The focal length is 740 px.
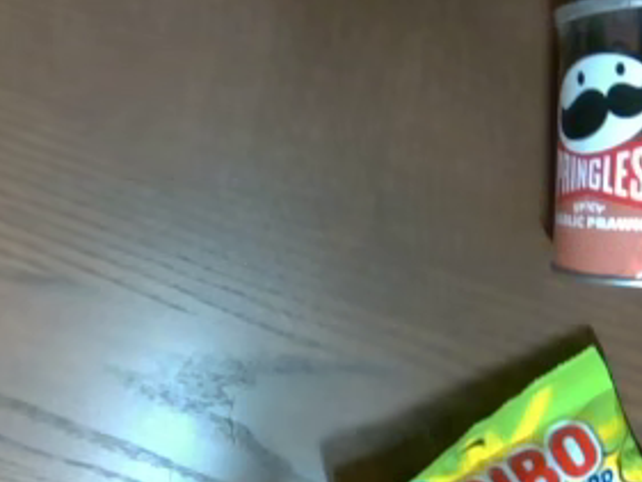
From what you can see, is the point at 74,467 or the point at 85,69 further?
the point at 74,467

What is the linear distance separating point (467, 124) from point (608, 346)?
11.9cm

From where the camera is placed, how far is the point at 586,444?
332mm

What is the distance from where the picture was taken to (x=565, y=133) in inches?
11.53

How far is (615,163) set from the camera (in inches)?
10.79

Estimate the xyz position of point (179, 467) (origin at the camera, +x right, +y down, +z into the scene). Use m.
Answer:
(-0.068, 0.108, 0.344)

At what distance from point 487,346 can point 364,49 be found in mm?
142

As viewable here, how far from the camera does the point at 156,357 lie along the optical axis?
337 millimetres

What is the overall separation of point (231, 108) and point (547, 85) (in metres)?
0.134

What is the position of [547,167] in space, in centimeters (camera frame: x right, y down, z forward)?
(9.6, -3.1, 33.3)

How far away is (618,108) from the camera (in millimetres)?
272

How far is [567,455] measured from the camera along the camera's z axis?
0.330 metres

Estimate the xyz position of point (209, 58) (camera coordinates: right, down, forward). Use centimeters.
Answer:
(-4.9, -7.8, 32.3)

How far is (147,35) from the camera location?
0.321 metres

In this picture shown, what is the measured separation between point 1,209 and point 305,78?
0.485ft

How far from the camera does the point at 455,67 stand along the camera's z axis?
327 mm

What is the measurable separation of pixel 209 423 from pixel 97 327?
0.226 ft

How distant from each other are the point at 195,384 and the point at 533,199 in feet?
0.565

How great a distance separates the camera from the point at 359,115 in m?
0.328
